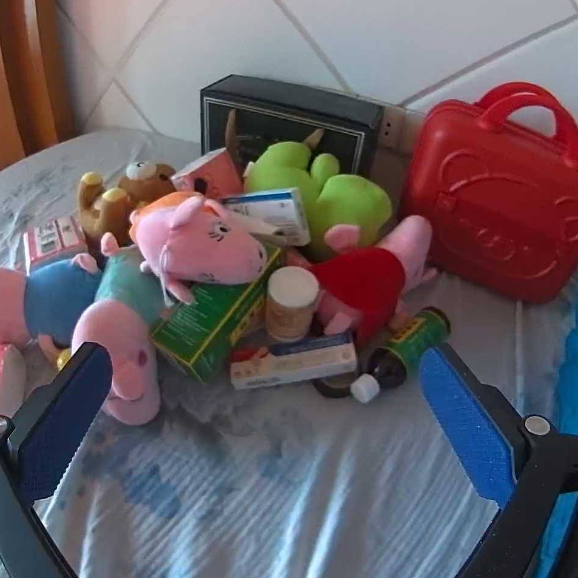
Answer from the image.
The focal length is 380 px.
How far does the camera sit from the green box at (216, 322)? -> 33.7 centimeters
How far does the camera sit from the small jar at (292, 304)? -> 35.5 centimeters
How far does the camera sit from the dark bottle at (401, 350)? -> 37.0 centimeters
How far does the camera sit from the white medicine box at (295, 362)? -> 37.3 centimeters
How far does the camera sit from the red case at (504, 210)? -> 41.2 centimeters
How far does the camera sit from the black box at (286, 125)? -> 52.8 centimeters
